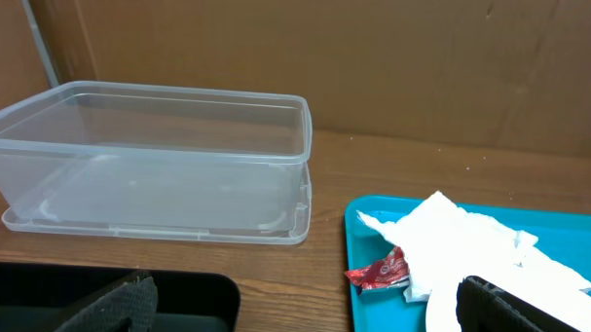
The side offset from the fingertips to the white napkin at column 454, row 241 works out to 6 in right.
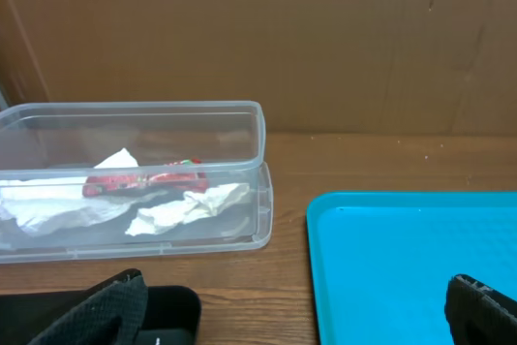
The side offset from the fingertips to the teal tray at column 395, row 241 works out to 4 in right.
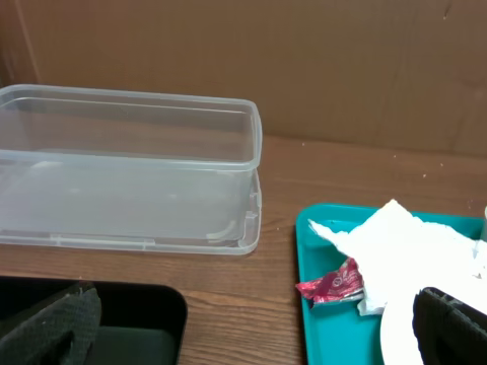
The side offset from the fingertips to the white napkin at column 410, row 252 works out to 6 in right.
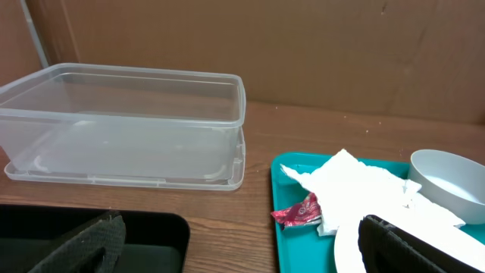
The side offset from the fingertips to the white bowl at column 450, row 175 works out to 13 in right.
